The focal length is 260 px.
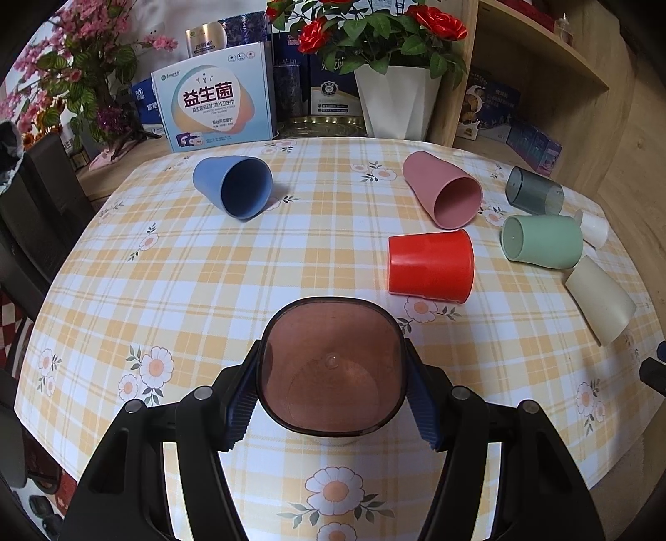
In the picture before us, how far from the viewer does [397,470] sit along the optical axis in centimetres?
13.1

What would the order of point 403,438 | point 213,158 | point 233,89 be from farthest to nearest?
1. point 233,89
2. point 213,158
3. point 403,438

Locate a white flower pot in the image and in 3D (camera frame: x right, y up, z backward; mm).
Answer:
(396, 102), at (112, 299, -357)

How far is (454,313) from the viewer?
0.682 ft

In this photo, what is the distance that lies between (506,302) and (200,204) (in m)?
0.384

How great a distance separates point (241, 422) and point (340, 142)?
17.66 inches

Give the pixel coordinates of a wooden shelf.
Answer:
(541,63)

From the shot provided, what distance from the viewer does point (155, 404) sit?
5.88 inches

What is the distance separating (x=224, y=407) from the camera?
68mm

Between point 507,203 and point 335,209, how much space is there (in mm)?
282

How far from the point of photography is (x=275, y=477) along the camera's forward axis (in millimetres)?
128

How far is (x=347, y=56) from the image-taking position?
0.963 feet

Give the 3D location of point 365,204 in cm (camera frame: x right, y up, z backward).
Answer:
(4.1, 8.7, -30.0)

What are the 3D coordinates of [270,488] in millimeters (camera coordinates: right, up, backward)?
(-40, -139, -123)

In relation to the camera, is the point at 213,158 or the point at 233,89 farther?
the point at 233,89

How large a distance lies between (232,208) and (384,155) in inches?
10.28

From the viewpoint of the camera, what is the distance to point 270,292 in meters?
0.220

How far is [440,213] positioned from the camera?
285 mm

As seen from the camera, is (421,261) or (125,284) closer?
(421,261)

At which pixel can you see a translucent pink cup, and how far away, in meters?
(331,371), 0.092 meters
